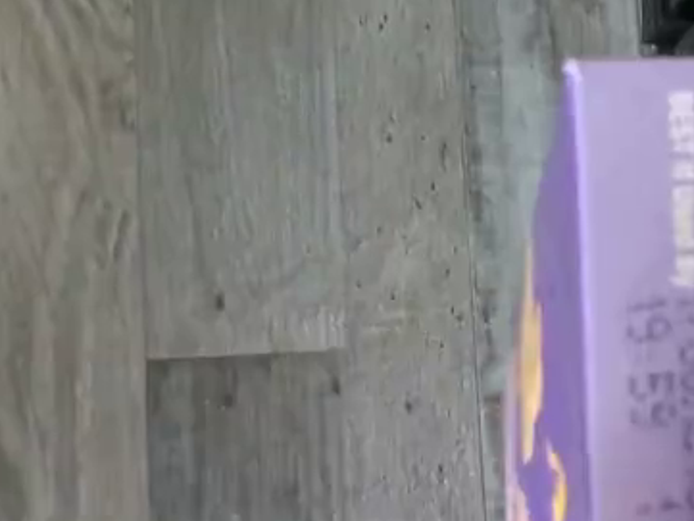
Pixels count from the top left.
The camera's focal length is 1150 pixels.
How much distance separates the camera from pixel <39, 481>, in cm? The depth is 50.0 centimetres.
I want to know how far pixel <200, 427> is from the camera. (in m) Approximately 0.502 metres.
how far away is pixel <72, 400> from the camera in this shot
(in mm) 505 millimetres, roughly.
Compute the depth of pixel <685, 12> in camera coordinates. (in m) That's 0.477 metres.
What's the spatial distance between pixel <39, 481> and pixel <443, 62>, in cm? Just about 25.1 centimetres.
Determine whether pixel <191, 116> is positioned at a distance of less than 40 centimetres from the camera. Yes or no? No.
